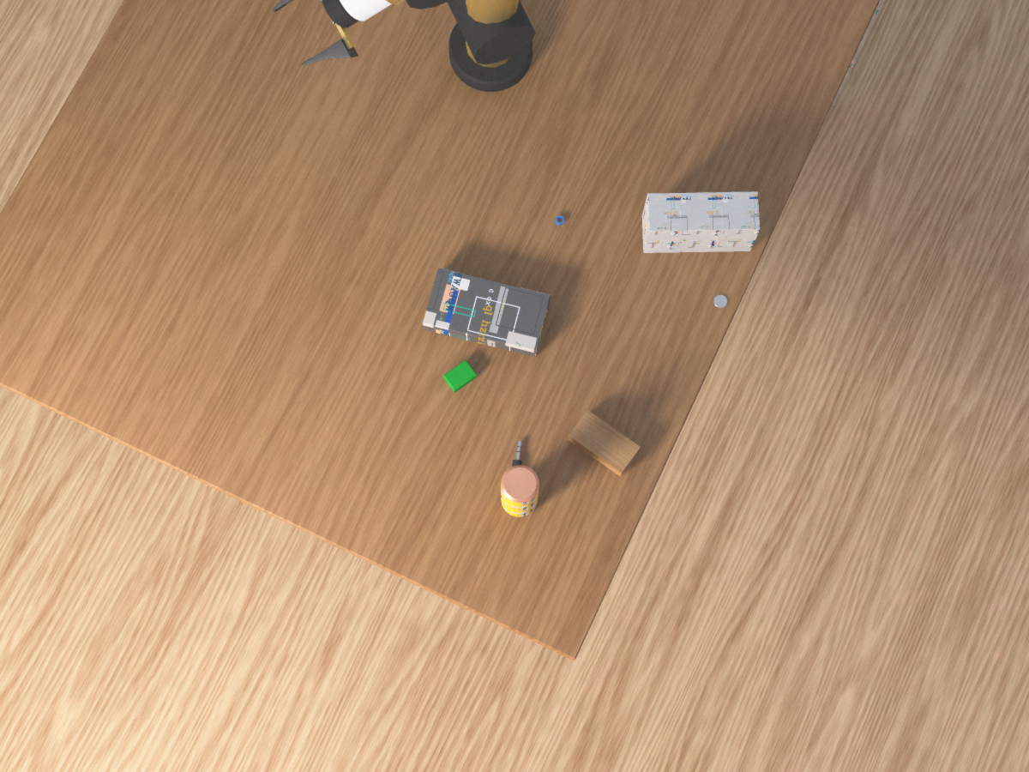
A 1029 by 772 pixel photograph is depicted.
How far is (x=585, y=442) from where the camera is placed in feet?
7.996

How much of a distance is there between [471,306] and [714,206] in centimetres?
38.6

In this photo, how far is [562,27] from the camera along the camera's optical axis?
2622 mm

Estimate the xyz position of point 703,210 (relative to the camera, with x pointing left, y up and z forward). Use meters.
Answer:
(-0.276, 0.256, 2.444)

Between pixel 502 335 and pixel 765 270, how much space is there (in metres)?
1.040

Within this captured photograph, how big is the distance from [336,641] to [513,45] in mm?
1256

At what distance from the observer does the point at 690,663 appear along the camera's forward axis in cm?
317.0

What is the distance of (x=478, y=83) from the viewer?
8.425 feet

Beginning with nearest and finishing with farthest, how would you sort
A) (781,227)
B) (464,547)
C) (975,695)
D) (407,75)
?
(464,547)
(407,75)
(975,695)
(781,227)

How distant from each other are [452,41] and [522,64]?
0.377ft

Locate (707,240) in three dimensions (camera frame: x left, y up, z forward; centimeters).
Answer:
(-28.7, 21.6, 248.4)

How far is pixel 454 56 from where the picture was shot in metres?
2.572

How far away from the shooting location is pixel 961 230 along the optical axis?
11.072 feet

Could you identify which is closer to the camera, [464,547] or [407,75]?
[464,547]

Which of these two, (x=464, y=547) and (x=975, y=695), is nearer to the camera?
(x=464, y=547)

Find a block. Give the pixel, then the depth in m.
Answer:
(604, 443), 2.437 m

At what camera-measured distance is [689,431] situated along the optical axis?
3275 millimetres

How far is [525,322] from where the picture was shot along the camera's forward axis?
97.27 inches
